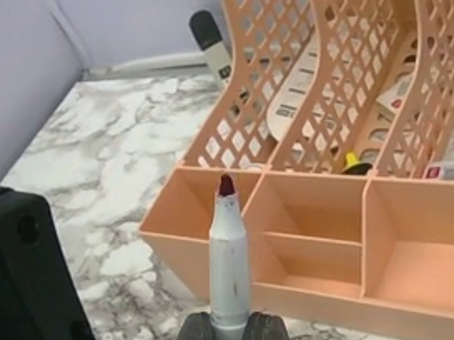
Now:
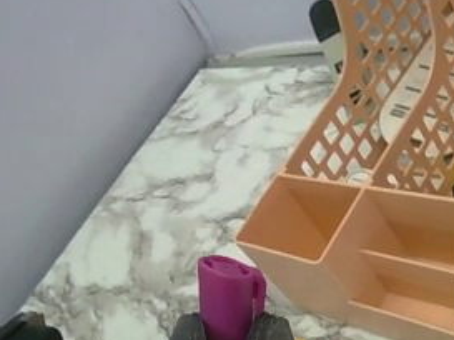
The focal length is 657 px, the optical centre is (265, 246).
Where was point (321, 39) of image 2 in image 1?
[204, 47]
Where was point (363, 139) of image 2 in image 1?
[252, 137]
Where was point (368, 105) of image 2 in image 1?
[255, 106]
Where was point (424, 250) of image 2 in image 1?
[321, 232]
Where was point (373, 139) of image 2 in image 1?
[261, 137]
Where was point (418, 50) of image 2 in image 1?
[297, 56]
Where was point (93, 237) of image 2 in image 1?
out of view
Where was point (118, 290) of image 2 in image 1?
hidden
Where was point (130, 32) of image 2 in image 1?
[2, 43]
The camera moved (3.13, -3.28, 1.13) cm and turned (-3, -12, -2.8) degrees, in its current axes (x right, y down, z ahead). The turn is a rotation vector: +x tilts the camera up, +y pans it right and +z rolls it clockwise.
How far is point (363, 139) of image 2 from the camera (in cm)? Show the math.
Same point in image 1: (252, 137)
Lens distortion: small
Without the rotation = (252, 137) rotated by (3, 12, 2.8) degrees = (398, 102)
Disparity in y = 102 - 139 = -37 px
Pixels from centre = 102 - 246 = -144 px
Depth = (focal length · move down - pixels from centre · move ahead) / disparity = (657 · (-3.28) - (-144) · 1.13) / (-37) = (-2154.96 - (-162.72)) / (-37) = -1992.24 / (-37) = 53.8 cm
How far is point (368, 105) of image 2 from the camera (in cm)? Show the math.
Same point in image 1: (255, 106)
Lens distortion: small
Without the rotation = (255, 106) rotated by (3, 12, 2.8) degrees = (403, 69)
Disparity in y = 69 - 105 = -36 px
Pixels from centre = 69 - 246 = -177 px
Depth = (focal length · move down - pixels from centre · move ahead) / disparity = (657 · (-3.28) - (-177) · 1.13) / (-36) = (-2154.96 - (-200.01)) / (-36) = -1954.95 / (-36) = 54.3 cm
